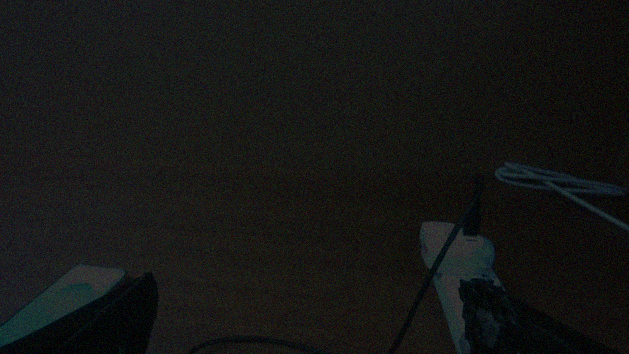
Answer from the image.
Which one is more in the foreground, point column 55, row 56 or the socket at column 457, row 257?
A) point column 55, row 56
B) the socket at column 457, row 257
B
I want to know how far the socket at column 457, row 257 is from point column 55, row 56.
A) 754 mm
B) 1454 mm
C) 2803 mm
A
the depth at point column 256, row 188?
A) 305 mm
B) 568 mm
B
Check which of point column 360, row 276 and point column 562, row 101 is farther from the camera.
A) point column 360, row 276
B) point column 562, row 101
B
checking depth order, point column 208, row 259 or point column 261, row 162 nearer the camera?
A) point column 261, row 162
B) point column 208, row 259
B
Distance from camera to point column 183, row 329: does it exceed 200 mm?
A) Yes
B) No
A
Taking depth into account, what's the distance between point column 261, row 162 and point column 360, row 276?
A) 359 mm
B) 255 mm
A
